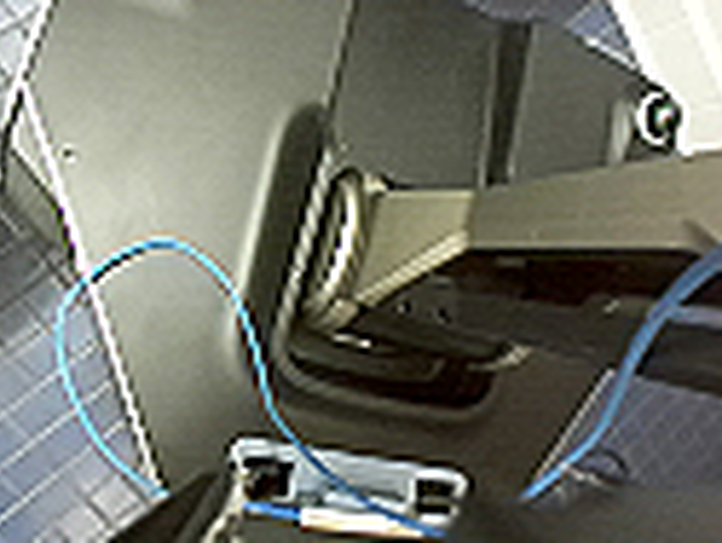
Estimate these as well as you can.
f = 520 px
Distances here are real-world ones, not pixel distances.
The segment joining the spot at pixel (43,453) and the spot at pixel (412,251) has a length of 60.5 cm.
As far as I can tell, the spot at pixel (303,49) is 45.2 cm from the camera.
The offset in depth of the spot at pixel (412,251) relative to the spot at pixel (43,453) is -32.5 cm.
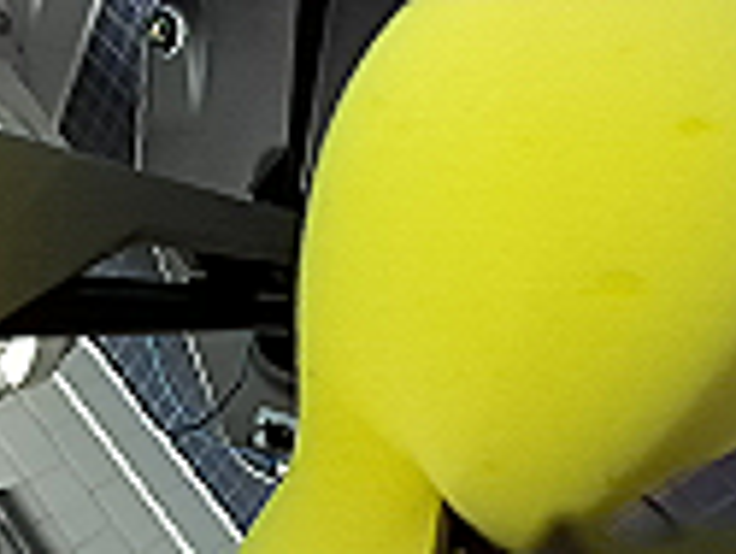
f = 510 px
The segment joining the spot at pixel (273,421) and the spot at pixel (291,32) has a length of 41.6 cm.
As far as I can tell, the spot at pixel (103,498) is 106.6 cm from the camera.
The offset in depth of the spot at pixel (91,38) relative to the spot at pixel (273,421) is 51.8 cm.
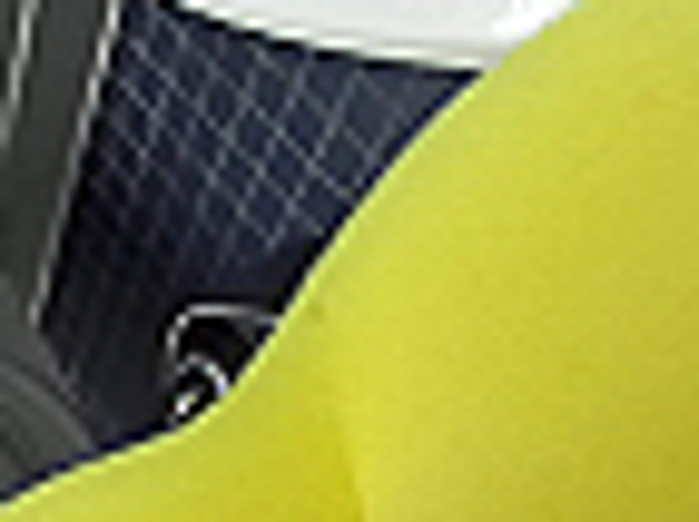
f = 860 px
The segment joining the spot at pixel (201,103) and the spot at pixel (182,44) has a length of 6.4 cm.
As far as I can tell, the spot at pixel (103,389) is 118.3 cm from the camera.
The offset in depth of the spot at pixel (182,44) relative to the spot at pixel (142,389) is -22.7 cm.
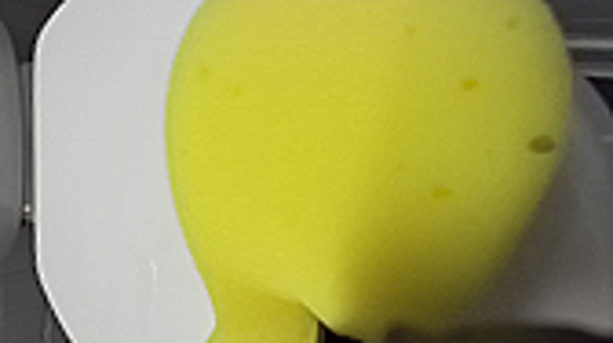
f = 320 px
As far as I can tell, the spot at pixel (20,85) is 41.9 cm from the camera.
